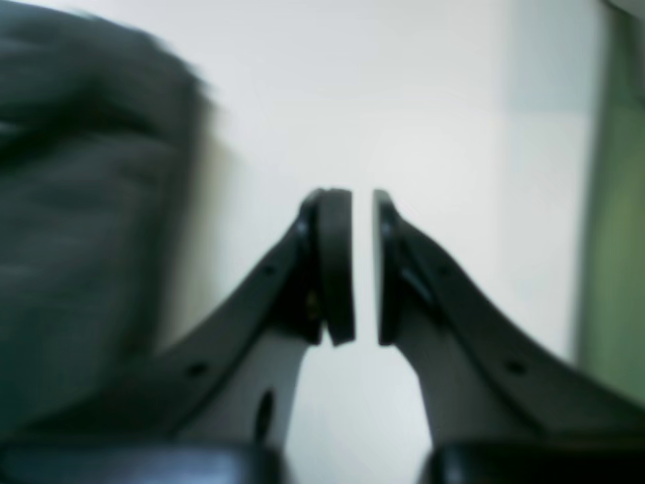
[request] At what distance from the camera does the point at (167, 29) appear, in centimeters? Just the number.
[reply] 24.8
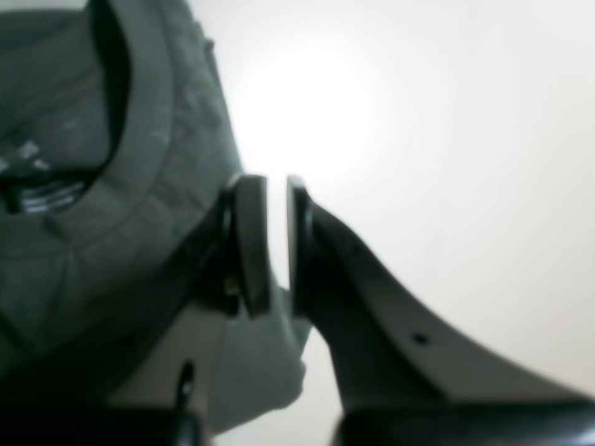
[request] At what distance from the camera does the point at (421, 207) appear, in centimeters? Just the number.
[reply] 27.1
